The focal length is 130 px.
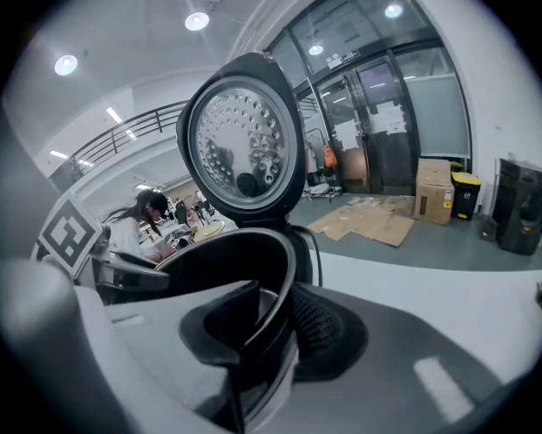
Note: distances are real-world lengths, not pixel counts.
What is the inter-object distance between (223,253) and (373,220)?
6.476 ft

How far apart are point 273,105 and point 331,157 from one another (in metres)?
2.556

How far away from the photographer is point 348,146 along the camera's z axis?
2.221m

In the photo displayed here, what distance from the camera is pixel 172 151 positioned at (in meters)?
2.575

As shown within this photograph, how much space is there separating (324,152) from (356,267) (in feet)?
8.300

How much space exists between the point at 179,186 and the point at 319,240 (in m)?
7.411

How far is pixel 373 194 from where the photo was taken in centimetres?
218.0

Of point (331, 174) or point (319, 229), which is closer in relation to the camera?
point (319, 229)

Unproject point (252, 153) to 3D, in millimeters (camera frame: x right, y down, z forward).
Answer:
(-31, -105, 206)

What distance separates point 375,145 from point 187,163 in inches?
110.29

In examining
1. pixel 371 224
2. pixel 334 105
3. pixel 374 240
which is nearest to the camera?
pixel 374 240

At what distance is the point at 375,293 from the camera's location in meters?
0.216

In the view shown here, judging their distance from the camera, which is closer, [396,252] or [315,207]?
[396,252]

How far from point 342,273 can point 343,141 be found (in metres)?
2.853

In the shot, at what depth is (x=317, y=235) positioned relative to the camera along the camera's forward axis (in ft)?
5.643

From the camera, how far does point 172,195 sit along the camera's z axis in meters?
6.076

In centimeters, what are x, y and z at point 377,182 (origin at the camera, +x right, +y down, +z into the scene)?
(205.2, -67.5, 207.1)

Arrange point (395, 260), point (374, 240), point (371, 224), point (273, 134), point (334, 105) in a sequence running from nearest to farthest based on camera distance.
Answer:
point (273, 134), point (395, 260), point (374, 240), point (371, 224), point (334, 105)

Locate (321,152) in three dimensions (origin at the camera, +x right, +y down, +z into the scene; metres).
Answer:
(1.094, -1.438, 2.624)

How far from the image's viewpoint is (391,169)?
5.757 feet

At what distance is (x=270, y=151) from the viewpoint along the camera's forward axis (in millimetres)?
191

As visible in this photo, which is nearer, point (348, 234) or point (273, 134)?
point (273, 134)

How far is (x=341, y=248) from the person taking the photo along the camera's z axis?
4.398ft
